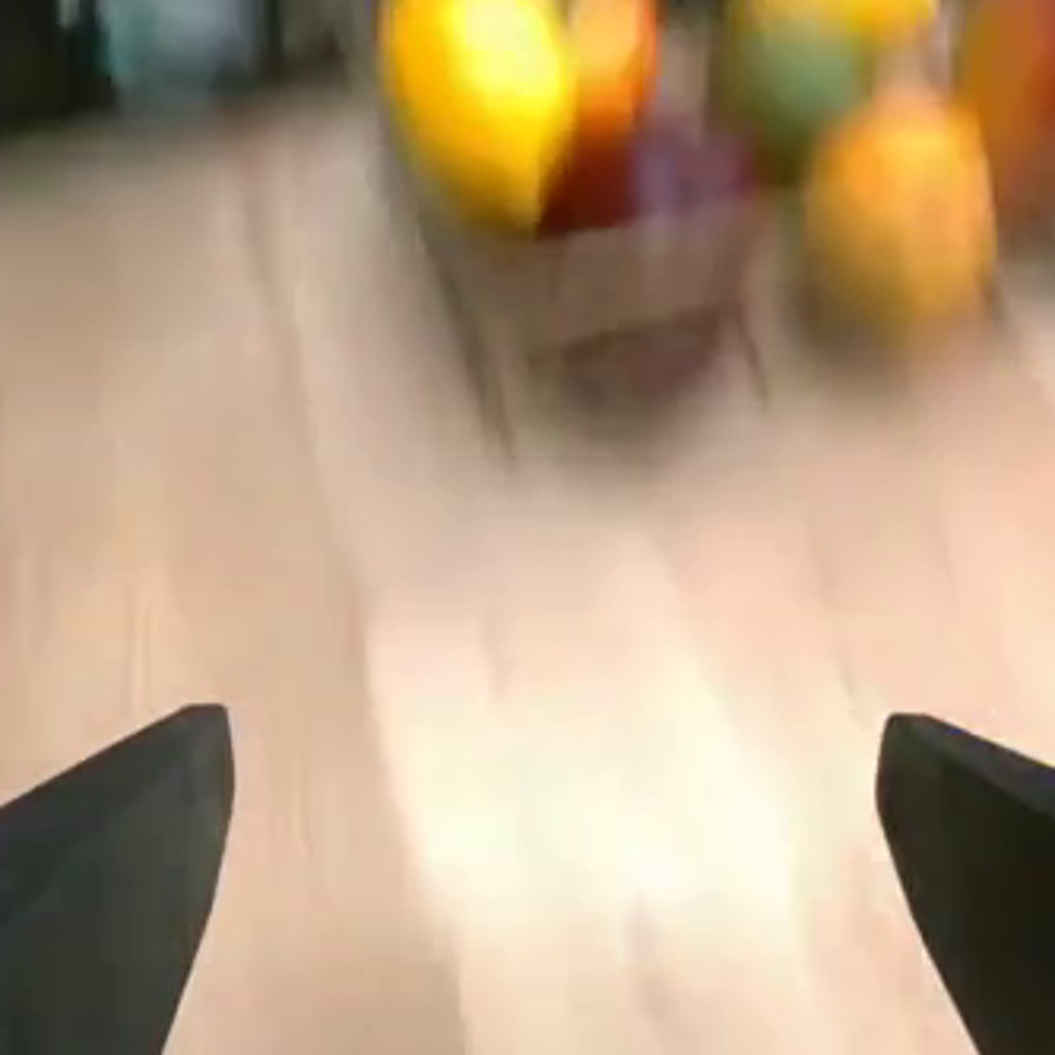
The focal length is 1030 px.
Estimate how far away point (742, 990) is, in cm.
26.0
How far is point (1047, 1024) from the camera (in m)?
0.08
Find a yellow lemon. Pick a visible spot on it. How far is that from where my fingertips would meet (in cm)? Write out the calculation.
Where the fingertips would meet: pixel (571, 749), depth ≈ 10.9 cm
Yellow lemon: pixel (476, 52), depth ≈ 29.6 cm
Forward = object depth - fingertip depth = 29.6 - 10.9 = 18.7 cm
Right of the fingertips ≈ -0.9 cm
Down from the fingertips ≈ -17.0 cm
Total distance = sqrt(forward^2 + right^2 + down^2) = sqrt(18.7^2 + (-0.9)^2 + (-17.0)^2) = 25.3 cm
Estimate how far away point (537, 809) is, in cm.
28.1
